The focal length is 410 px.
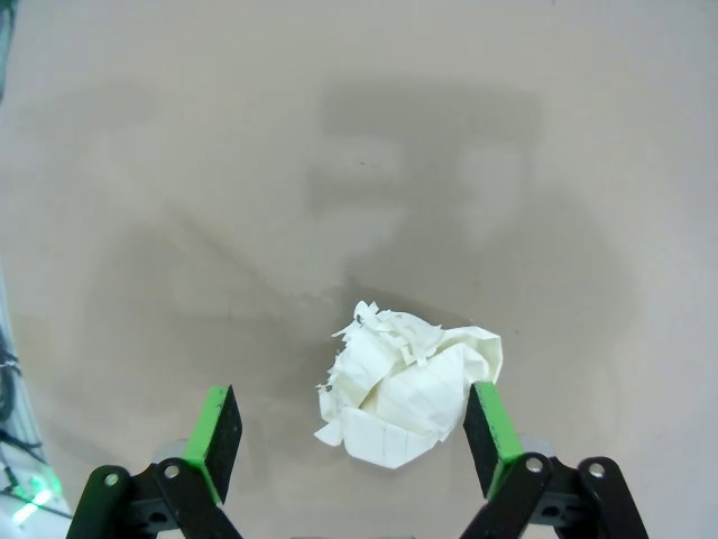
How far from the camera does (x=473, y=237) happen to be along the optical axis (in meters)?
0.143

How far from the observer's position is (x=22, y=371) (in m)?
0.187

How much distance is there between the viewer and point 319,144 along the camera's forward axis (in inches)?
5.52

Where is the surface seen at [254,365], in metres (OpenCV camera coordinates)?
(-0.044, 0.036, 0.164)

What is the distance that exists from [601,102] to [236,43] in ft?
0.464

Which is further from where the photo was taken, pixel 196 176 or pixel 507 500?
pixel 196 176

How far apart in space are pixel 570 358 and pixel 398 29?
0.144m

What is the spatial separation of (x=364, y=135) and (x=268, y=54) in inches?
1.92

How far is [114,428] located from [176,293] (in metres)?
0.098

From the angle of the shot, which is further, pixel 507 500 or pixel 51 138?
pixel 51 138

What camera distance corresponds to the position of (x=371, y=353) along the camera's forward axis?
13.0 cm

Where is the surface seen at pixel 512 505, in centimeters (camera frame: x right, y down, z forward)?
(3.3, 4.9, 7.4)

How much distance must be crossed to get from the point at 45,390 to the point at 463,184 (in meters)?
0.253

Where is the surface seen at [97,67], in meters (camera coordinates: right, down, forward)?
(-0.119, -0.096, 0.139)

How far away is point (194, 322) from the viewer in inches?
6.40

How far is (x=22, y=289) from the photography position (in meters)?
0.172

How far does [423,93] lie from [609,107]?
0.073m

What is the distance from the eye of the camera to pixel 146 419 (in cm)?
18.0

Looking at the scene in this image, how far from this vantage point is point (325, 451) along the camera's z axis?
172 mm

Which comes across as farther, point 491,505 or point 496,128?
point 496,128

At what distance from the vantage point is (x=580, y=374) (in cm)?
15.1

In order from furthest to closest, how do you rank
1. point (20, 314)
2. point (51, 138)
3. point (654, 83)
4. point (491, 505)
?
point (20, 314)
point (51, 138)
point (654, 83)
point (491, 505)

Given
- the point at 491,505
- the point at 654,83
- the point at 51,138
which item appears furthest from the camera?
the point at 51,138
